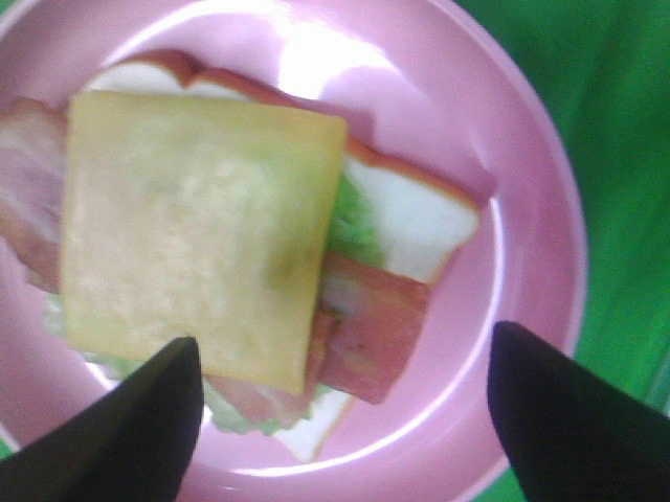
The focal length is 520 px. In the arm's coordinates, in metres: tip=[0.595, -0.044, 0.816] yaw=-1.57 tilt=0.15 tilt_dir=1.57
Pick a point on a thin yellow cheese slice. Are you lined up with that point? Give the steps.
Thin yellow cheese slice: at (199, 199)
Spot straight below the gripper: (354, 281)
Error right in the image ~ -0.046 m
Error up in the image ~ 0.025 m
Image right, in the arm's axes = (cos(yaw), sin(yaw)) = (cos(-1.57), sin(-1.57)) = (0.001, -1.000)
Image up, in the arm's axes = (-sin(yaw), cos(yaw)) = (1.000, 0.001)
Move = error right * image right + error up * image up = -0.046 * (0.001, -1.000) + 0.025 * (1.000, 0.001) = (0.025, 0.046) m
New position = tip + move = (0.595, -0.044) + (0.025, 0.046) = (0.620, 0.002) m
Distance to move = sqrt(0.025**2 + 0.046**2) = 0.052 m
Lined up (within 0.02 m)? 0.052 >= 0.02, so no
